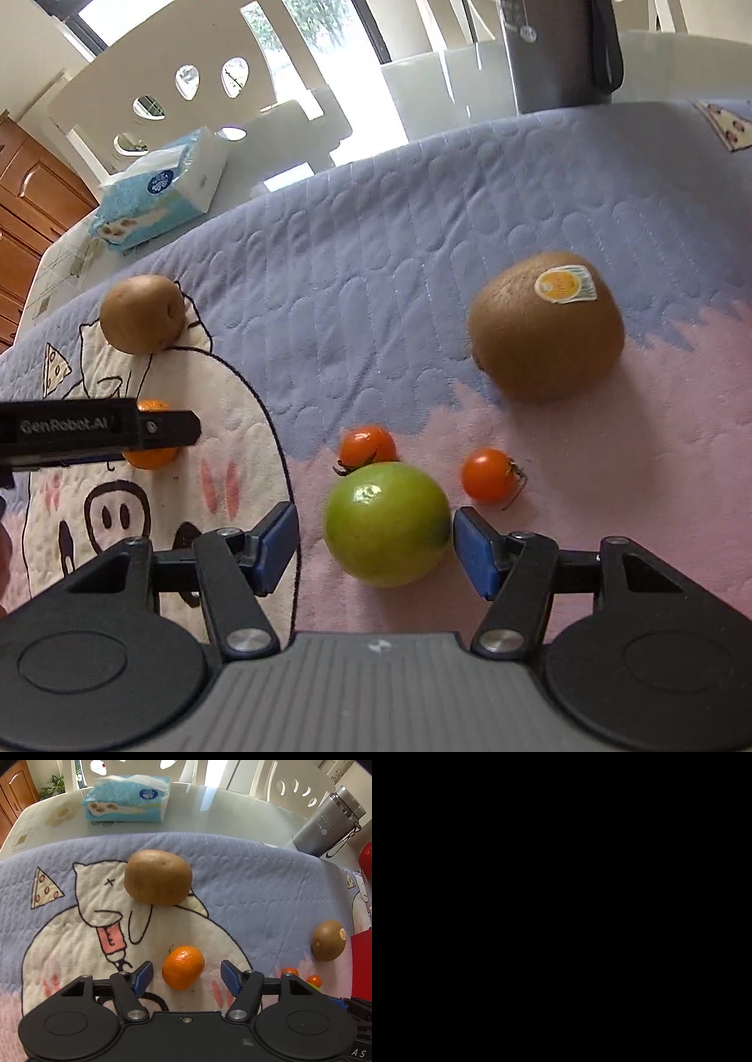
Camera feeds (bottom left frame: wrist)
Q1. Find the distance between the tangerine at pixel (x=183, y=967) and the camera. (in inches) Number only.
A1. 5.3

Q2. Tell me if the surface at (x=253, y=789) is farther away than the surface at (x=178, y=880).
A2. Yes.

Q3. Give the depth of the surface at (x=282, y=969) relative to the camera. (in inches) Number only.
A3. 7.3

